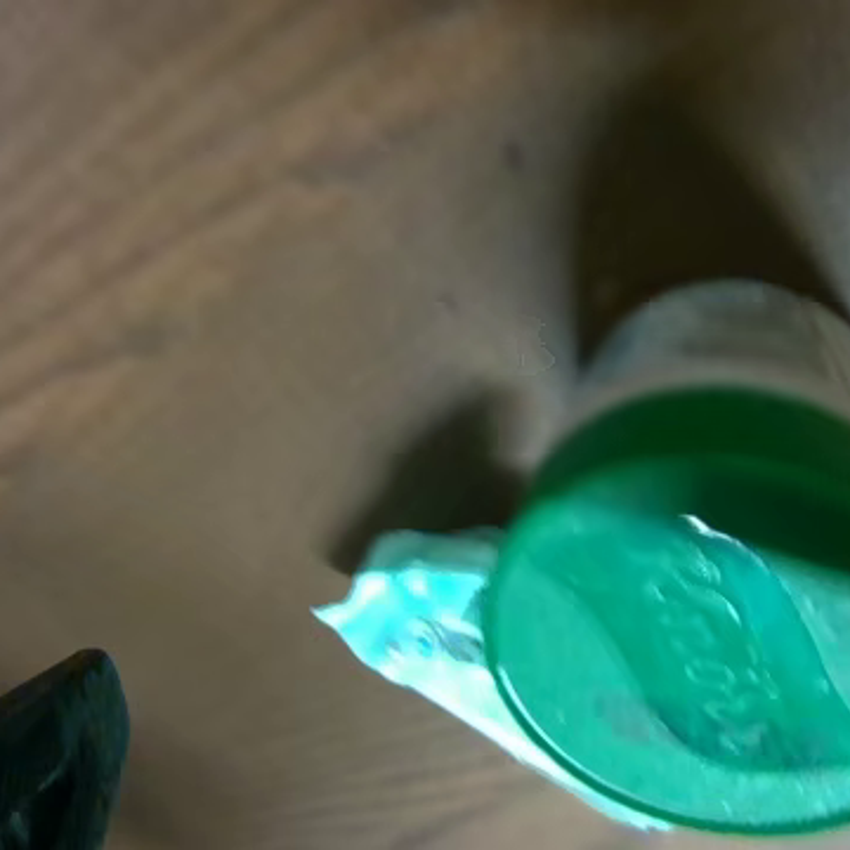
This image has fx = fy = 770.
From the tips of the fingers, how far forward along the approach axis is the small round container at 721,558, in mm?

8 mm

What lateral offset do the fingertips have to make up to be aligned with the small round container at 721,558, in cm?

Right 2.9 cm

